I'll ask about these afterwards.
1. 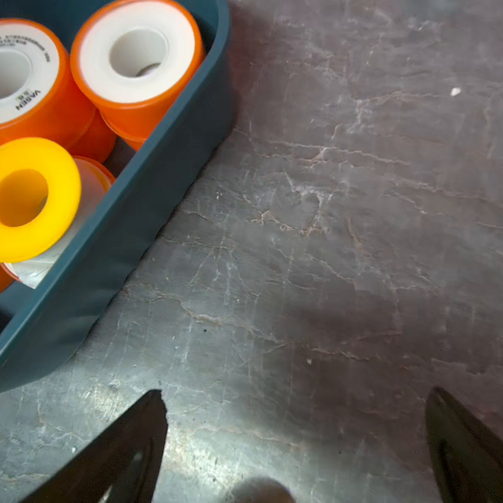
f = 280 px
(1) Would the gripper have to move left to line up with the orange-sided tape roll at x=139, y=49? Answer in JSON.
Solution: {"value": true}
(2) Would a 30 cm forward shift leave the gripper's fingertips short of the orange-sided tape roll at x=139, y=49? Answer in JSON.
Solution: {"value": false}
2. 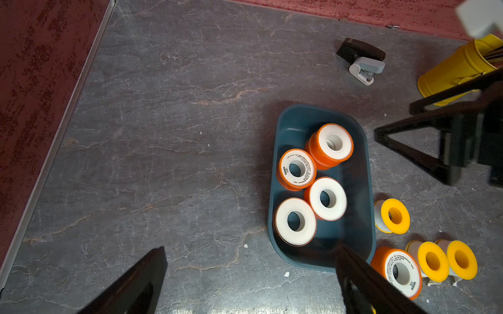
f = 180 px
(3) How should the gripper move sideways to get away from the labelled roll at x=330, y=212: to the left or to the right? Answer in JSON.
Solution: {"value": "left"}
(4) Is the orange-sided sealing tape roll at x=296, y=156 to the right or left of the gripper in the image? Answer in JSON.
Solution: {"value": "right"}
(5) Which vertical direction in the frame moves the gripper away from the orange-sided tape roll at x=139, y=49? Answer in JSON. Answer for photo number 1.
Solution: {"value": "down"}
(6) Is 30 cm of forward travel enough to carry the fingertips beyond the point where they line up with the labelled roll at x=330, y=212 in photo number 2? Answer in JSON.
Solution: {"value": true}
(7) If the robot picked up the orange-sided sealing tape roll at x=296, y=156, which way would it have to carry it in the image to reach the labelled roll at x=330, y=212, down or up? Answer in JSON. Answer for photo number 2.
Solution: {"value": "down"}
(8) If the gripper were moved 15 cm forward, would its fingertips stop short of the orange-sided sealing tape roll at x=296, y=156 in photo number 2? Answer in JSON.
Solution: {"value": true}
